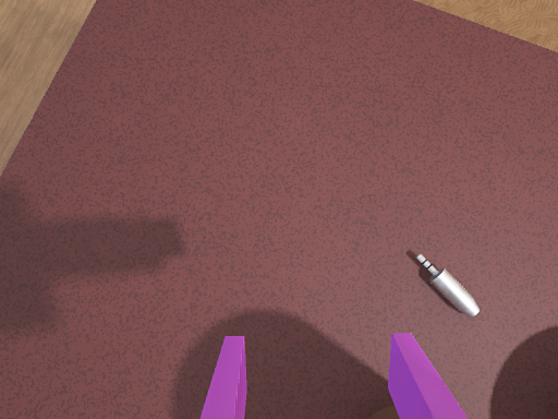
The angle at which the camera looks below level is 80 degrees.
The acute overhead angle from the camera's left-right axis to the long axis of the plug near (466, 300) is 47 degrees.
